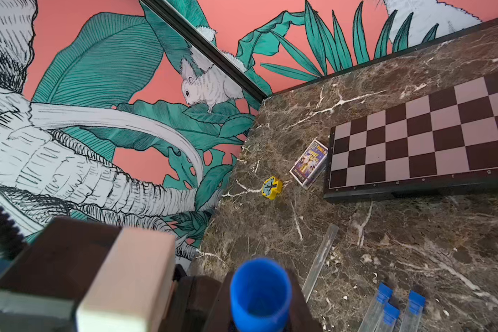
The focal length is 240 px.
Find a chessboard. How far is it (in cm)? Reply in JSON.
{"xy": [480, 137], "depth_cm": 28.8}
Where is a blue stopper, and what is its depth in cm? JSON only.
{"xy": [392, 312], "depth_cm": 28.4}
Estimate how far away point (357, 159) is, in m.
0.402
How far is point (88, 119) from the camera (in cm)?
60.2
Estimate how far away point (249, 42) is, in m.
0.697
